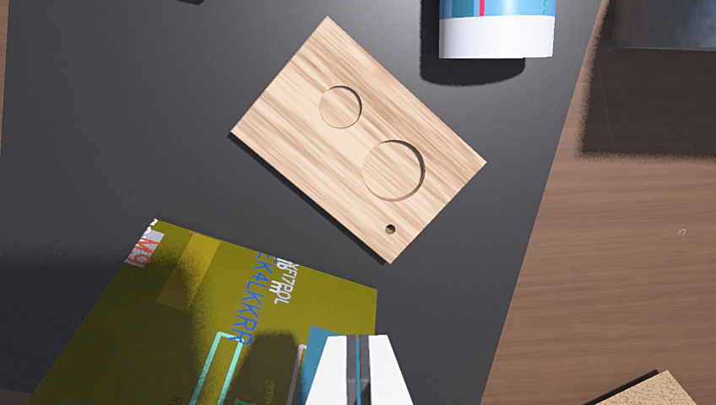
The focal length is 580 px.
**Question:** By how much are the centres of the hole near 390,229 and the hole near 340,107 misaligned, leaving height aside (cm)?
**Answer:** 6.0

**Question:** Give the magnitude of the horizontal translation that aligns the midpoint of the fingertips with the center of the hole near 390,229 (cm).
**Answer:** 2.2

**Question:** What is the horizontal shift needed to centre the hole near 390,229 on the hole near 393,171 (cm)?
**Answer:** 2.7

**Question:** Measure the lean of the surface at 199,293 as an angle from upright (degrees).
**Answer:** 17

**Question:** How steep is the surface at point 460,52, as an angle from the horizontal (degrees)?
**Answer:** 49

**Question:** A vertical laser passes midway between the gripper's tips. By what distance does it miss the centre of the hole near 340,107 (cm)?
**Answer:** 4.5

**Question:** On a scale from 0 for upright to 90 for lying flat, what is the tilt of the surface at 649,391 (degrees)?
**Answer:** 17

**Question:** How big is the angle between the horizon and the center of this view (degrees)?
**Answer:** 75

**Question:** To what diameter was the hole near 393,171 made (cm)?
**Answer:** 2.8

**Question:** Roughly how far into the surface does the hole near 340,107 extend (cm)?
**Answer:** 0.4

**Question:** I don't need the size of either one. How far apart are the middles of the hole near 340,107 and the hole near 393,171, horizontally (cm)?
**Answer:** 3.7

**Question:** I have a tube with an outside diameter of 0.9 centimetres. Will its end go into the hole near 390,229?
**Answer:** No

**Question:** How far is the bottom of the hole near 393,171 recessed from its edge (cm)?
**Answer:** 0.6

